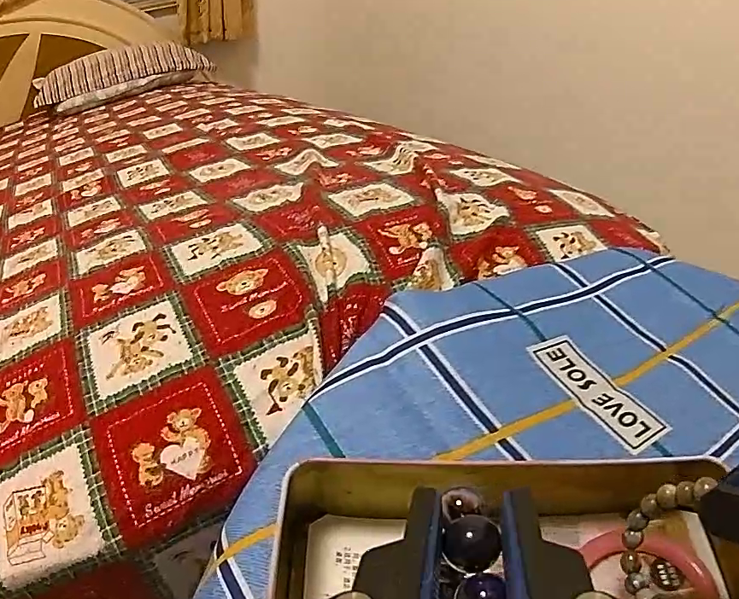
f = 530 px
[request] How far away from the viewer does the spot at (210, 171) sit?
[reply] Maybe 71.5 cm.
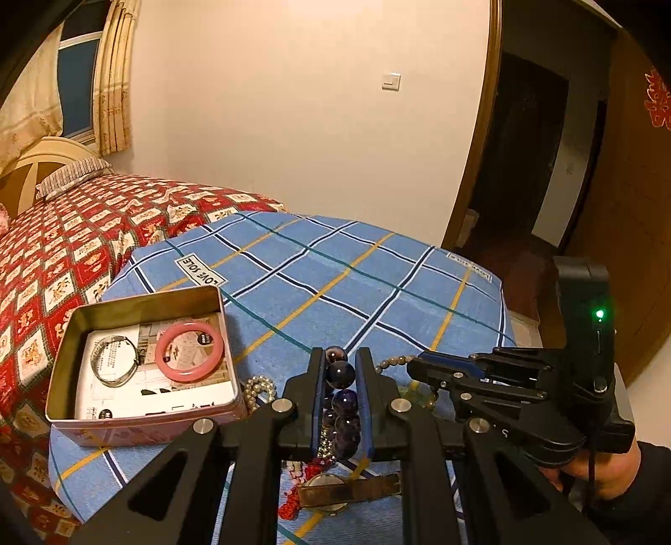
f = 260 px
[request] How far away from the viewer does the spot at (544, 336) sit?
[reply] Maybe 114.2 cm.
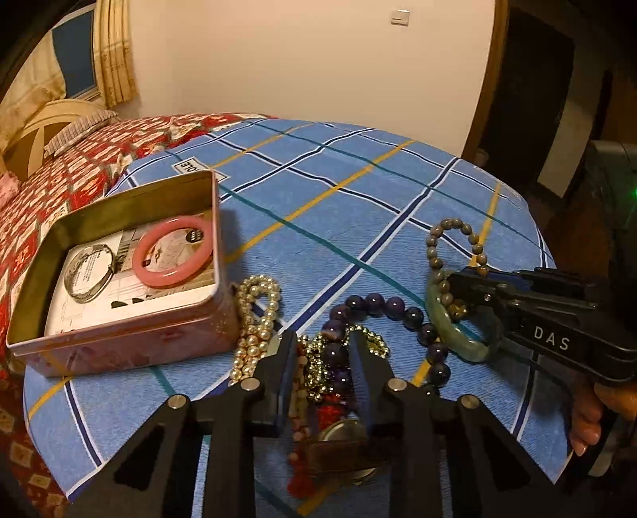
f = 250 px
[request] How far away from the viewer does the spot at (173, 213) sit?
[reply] Maybe 20.3 cm.
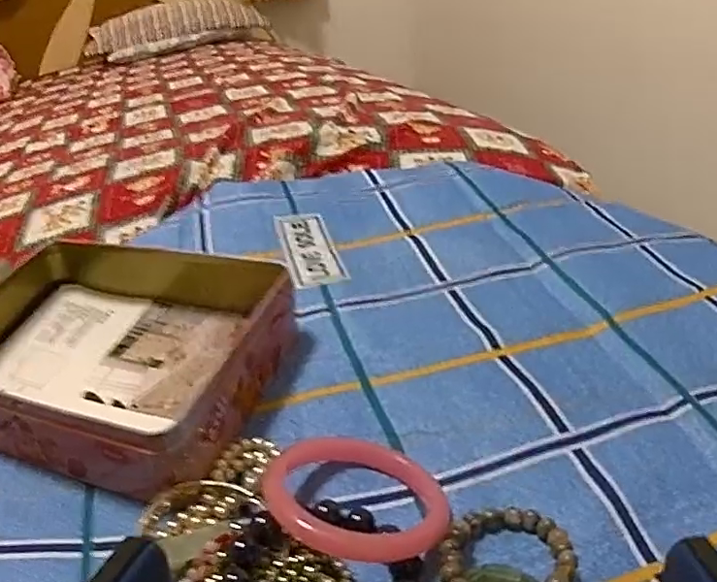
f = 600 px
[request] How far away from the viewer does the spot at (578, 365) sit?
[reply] Maybe 31.2 cm.
